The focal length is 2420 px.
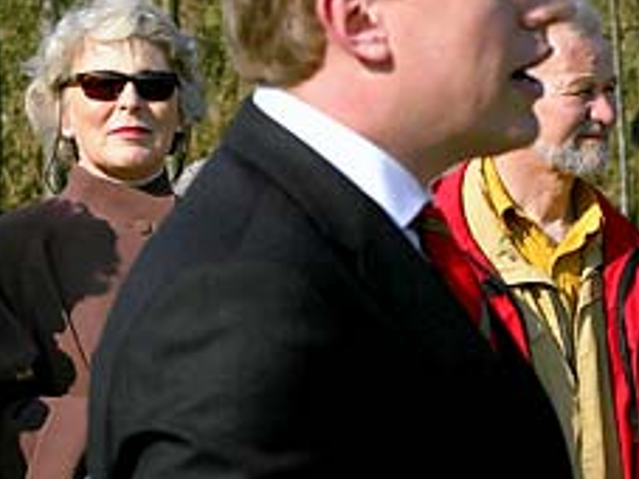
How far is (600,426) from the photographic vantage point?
16.9ft

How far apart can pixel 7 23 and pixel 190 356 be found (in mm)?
19987

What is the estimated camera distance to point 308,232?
9.11ft

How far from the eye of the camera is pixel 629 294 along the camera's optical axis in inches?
207

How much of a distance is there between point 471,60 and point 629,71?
64.1 feet

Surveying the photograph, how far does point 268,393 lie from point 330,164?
37 cm

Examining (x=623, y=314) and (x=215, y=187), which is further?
(x=623, y=314)

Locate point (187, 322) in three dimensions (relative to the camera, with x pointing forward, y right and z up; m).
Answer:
(2.67, -0.14, -0.09)

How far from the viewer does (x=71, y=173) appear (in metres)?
5.92

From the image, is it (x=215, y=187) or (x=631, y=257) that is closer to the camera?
(x=215, y=187)

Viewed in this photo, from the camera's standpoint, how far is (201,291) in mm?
2685

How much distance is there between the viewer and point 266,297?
8.74 feet

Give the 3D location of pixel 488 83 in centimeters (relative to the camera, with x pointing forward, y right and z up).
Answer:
(290, 20, 19)

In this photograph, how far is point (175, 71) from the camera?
19.4 ft

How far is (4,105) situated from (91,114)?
16049 millimetres

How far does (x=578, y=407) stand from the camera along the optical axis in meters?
5.15

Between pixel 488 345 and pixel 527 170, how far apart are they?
100.0 inches

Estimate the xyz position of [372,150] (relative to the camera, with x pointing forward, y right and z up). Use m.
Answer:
(2.88, 0.06, 0.11)

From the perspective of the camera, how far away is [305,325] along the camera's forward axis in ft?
8.73

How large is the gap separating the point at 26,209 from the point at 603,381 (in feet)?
4.69

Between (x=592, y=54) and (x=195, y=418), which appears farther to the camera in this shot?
(x=592, y=54)
